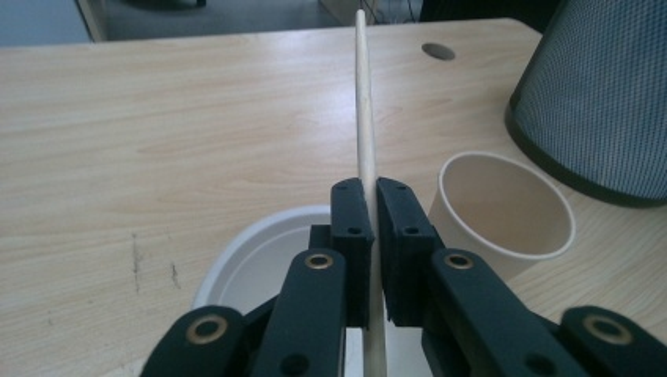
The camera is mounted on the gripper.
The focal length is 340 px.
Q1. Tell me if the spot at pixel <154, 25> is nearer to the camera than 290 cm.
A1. Yes

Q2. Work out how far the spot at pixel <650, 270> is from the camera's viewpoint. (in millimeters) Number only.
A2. 280

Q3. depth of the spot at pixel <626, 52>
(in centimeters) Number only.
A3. 26.0

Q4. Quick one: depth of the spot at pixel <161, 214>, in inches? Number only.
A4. 9.4

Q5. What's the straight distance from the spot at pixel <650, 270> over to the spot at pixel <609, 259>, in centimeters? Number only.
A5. 3.4

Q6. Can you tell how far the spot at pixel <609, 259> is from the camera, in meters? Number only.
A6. 0.280

